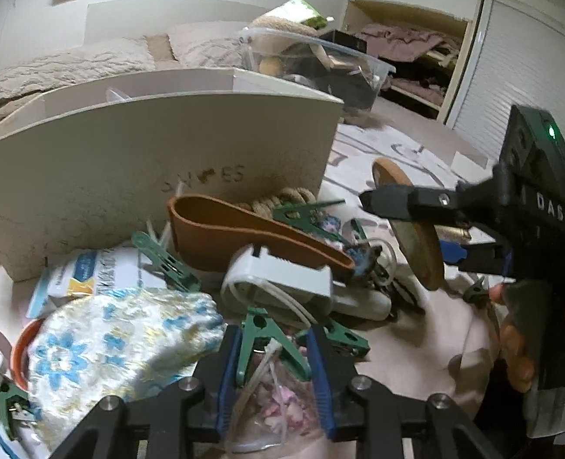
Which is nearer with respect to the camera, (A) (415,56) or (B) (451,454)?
(B) (451,454)

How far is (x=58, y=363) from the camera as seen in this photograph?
0.07 m

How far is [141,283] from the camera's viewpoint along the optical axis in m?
0.14

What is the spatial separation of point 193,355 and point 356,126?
0.67m

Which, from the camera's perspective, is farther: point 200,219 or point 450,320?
point 450,320

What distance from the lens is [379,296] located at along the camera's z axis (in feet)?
0.54

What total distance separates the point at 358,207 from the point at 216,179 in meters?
0.17

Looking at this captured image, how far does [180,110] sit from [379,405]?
17.9cm

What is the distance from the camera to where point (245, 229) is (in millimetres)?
134

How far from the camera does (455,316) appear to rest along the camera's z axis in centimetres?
18.1

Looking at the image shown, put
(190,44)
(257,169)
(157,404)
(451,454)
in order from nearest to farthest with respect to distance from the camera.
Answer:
(451,454)
(157,404)
(257,169)
(190,44)

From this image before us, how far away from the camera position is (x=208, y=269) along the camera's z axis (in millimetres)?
149

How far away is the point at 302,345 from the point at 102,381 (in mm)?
93

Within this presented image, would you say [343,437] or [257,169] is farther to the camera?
[257,169]

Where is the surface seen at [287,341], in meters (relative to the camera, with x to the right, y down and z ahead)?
(0.002, 0.048, 0.107)

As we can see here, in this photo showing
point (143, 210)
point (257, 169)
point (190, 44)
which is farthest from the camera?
point (190, 44)

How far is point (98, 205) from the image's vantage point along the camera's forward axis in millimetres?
151

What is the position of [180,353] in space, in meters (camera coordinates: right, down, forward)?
(-0.043, 0.052, 0.098)

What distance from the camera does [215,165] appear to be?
0.614ft

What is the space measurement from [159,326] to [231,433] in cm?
6.0

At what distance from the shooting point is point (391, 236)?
26.3 cm

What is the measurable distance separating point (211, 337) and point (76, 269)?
10.4 cm

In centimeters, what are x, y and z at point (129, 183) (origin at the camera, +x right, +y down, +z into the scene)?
(-10.2, -3.4, 15.7)
